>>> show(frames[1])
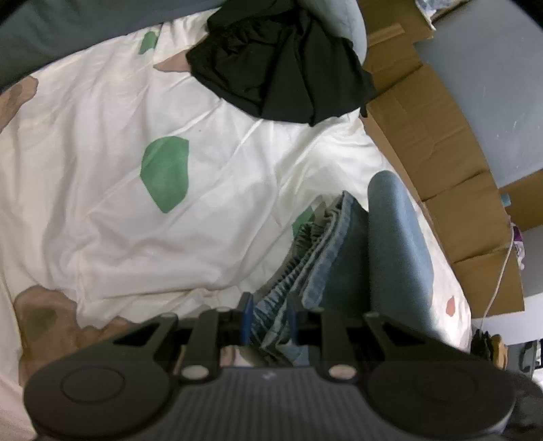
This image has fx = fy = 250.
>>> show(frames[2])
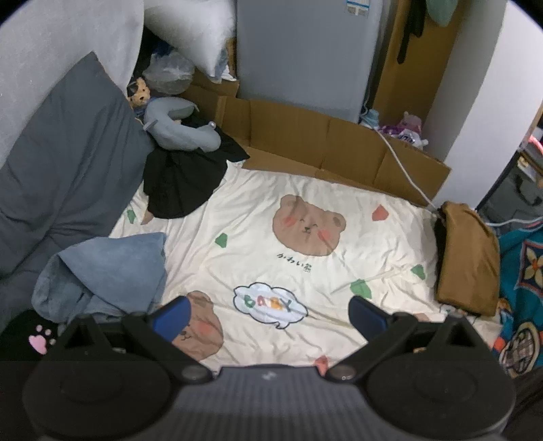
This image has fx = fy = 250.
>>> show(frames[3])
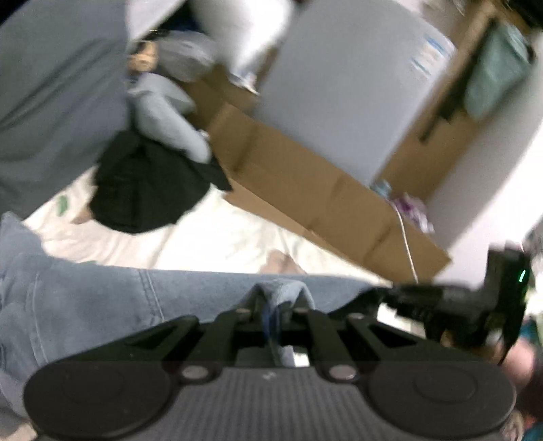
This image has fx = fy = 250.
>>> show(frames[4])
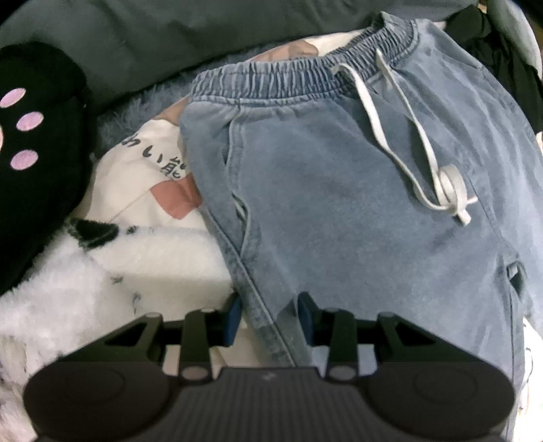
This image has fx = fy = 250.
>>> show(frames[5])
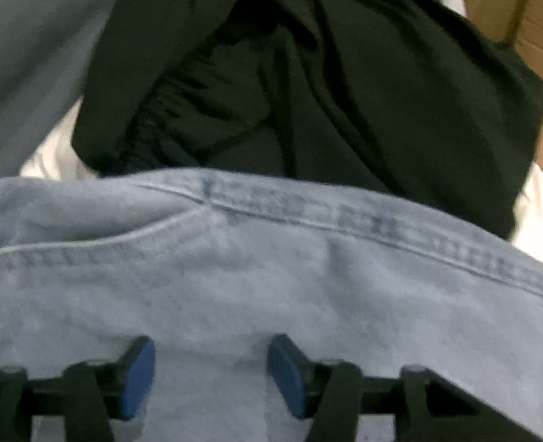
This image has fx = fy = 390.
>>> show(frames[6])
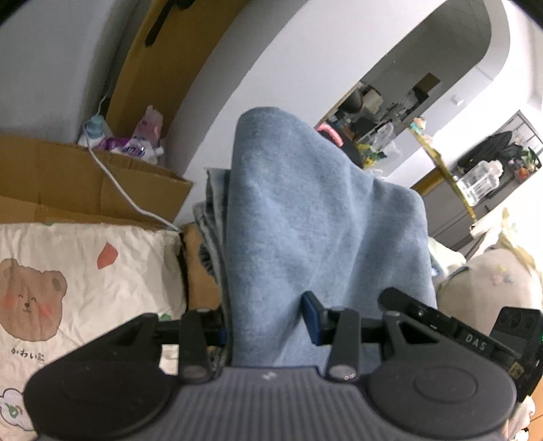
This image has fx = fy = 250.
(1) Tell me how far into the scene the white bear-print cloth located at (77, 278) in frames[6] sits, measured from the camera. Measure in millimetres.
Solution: 427
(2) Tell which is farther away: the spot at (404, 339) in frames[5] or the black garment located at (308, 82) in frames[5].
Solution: black garment located at (308, 82) in frames[5]
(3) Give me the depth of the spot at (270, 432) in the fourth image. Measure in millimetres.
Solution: 38
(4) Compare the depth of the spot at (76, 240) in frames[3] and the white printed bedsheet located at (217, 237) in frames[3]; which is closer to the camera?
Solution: spot at (76, 240) in frames[3]
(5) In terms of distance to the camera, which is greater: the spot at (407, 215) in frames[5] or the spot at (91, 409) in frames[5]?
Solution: spot at (407, 215) in frames[5]
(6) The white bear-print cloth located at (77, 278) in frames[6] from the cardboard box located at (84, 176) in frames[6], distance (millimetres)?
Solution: 226
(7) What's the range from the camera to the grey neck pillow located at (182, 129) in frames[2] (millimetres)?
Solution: 521
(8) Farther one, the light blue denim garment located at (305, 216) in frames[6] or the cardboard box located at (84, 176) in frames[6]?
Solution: cardboard box
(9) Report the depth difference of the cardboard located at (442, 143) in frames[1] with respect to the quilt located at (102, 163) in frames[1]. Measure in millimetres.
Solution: 330
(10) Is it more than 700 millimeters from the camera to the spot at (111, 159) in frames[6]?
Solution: no
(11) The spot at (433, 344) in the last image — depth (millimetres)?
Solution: 63
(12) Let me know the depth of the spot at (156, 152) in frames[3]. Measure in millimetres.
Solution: 471
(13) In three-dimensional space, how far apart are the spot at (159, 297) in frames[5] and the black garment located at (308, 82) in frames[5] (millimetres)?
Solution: 115
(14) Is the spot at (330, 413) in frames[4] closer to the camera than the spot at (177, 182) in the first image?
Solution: yes
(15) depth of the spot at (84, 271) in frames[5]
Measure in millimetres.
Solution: 133
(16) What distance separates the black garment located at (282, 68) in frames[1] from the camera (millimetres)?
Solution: 276
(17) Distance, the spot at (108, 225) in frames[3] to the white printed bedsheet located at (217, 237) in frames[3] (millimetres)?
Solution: 248
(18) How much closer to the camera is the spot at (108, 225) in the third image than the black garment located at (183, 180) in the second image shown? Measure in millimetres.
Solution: 173
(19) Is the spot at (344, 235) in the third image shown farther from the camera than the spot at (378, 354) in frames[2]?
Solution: yes
